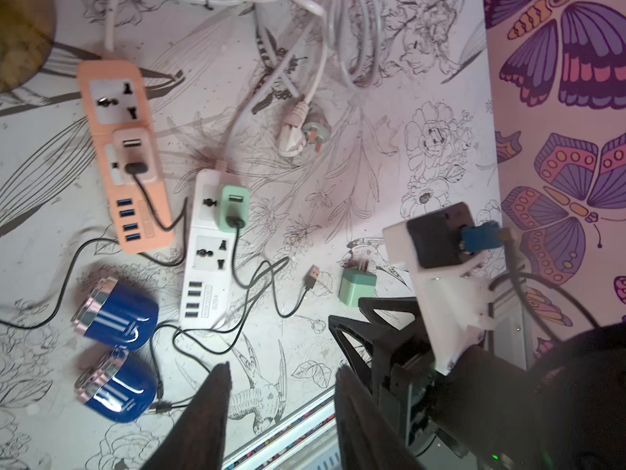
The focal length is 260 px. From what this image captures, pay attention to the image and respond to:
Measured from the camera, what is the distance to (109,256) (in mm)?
251

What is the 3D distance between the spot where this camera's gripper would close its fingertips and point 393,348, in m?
0.111

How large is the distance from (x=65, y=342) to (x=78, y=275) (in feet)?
0.219

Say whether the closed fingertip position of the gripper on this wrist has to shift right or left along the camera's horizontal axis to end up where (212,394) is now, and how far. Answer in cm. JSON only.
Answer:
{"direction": "left", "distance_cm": 2.1}

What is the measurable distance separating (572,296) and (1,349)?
2.651 feet

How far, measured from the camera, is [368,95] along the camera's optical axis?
36.1 centimetres

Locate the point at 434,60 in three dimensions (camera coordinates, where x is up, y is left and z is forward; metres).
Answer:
(0.238, -0.173, 0.402)

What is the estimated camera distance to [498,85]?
1.591 feet

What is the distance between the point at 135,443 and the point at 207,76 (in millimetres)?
400

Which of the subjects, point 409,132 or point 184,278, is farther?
point 409,132

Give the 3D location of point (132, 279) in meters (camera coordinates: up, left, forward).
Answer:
(-0.044, 0.195, 0.264)

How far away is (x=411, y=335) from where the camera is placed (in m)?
0.194

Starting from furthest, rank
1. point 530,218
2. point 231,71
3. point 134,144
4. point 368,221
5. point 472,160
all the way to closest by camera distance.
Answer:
point 530,218
point 472,160
point 368,221
point 231,71
point 134,144

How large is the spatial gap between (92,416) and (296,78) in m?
0.426

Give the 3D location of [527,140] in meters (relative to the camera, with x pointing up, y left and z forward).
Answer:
(0.150, -0.356, 0.484)

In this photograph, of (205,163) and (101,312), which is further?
(205,163)

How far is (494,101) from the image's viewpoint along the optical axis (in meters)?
0.499

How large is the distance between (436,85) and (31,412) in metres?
0.625

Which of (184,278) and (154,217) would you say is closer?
(154,217)

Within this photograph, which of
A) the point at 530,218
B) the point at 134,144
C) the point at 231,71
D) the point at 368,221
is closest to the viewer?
the point at 134,144

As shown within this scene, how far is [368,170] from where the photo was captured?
380 millimetres

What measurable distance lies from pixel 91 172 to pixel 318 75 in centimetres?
25.6

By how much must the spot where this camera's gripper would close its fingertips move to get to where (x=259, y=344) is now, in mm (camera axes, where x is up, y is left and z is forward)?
(-85, 62, 248)

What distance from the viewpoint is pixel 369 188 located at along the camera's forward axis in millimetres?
384

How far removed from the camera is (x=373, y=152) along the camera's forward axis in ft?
1.242

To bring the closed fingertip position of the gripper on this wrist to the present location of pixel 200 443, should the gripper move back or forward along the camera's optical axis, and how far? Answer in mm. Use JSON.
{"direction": "back", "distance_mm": 23}

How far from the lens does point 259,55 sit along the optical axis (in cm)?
28.8
